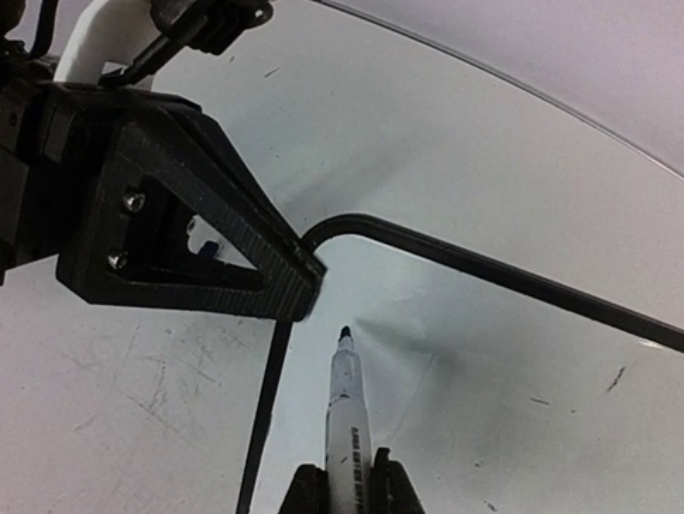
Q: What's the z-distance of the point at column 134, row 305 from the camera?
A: 15.2 centimetres
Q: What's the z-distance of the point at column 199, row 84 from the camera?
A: 52.4 centimetres
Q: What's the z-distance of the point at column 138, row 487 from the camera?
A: 26.5 centimetres
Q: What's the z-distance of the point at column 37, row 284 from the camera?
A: 35.2 centimetres
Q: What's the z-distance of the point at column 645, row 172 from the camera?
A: 46.0 centimetres
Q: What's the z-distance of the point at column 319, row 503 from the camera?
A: 7.6 centimetres
